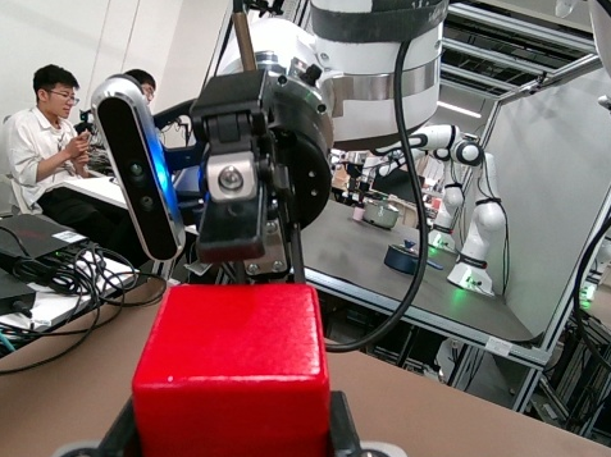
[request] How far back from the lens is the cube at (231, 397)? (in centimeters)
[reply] 11.8 cm
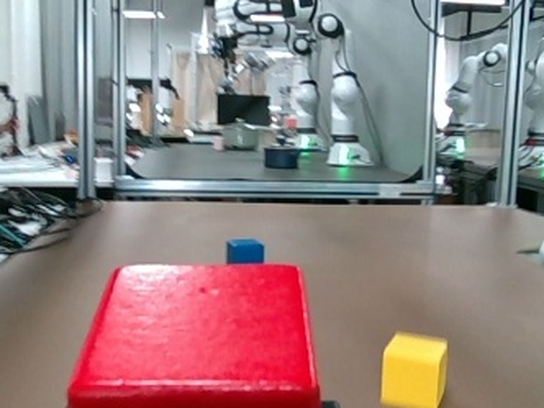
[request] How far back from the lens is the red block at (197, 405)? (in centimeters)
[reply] 12.0 cm
